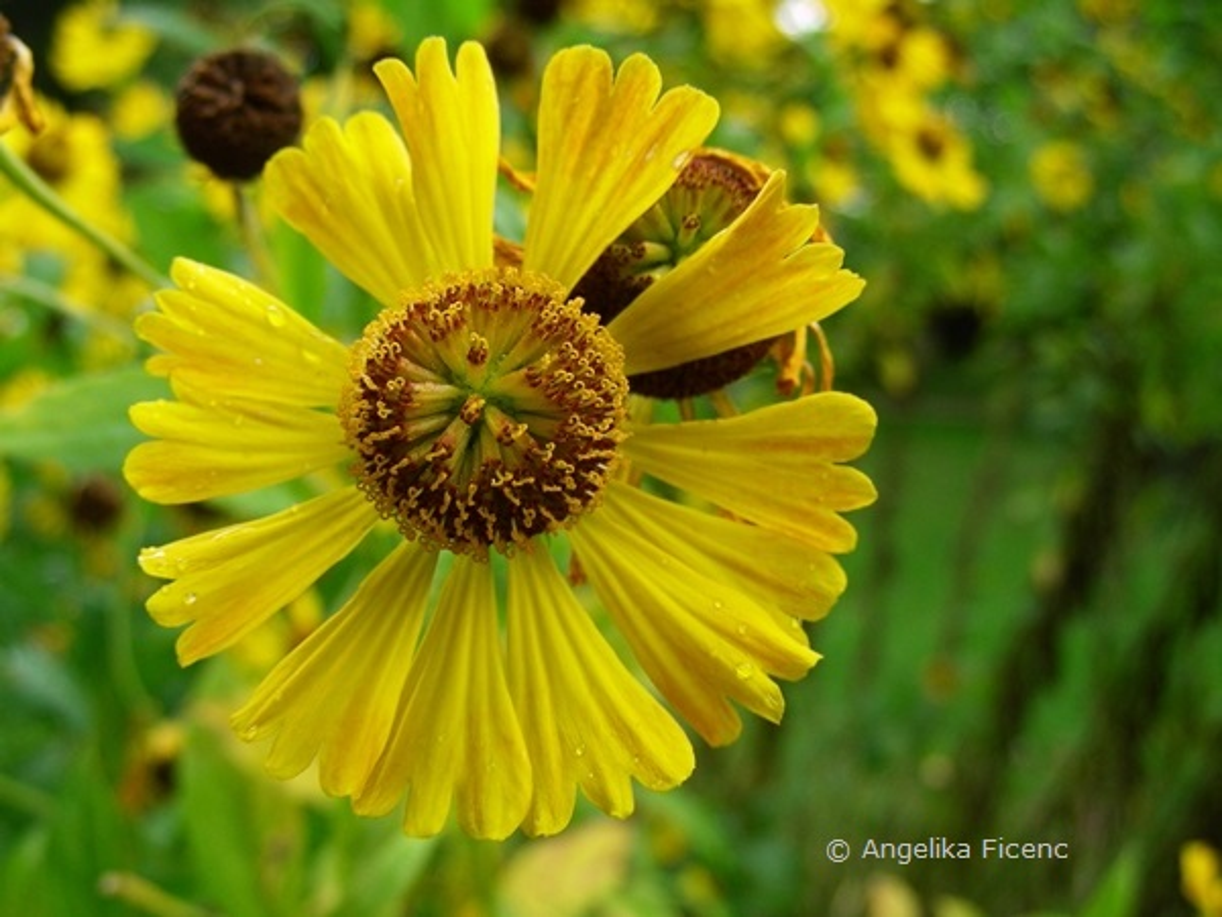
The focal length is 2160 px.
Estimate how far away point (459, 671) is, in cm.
15.5
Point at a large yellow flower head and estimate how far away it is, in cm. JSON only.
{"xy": [506, 461], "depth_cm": 15.6}
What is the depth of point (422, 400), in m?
0.155
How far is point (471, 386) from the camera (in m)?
0.157
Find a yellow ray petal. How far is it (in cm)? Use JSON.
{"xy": [581, 706], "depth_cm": 15.3}
